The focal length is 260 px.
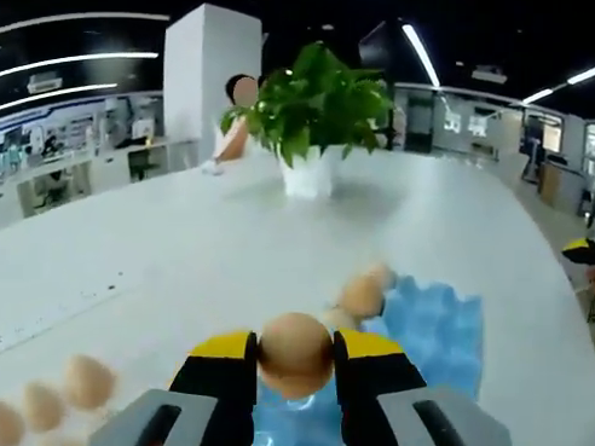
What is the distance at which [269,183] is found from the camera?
73.7 centimetres

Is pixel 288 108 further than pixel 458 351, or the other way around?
pixel 288 108

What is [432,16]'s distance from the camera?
2494mm

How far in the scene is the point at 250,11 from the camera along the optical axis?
2.674m

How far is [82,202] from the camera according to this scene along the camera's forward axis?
1.899ft

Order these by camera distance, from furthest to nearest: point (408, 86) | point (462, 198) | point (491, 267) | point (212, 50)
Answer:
point (408, 86) → point (212, 50) → point (462, 198) → point (491, 267)

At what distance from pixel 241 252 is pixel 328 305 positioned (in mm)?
162

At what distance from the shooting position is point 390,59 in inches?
54.56

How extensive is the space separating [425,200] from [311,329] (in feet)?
2.041

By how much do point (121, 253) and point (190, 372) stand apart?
0.370 metres

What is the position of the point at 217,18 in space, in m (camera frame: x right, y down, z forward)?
(-1.009, -2.591, 2.374)

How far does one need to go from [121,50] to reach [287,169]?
4.875m

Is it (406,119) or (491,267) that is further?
(406,119)

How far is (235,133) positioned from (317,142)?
0.929 m

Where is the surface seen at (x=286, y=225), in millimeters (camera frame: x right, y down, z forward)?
(-21, 4, 461)

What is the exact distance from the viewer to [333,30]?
337.9 centimetres

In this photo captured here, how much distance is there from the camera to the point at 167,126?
10.392 feet

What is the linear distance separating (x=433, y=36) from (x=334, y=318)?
506.0cm

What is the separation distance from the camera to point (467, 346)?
158mm

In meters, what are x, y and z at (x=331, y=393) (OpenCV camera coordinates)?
(0.023, 0.109, 0.136)

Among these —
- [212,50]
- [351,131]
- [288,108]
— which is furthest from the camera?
[212,50]

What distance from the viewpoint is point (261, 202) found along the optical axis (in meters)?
0.576
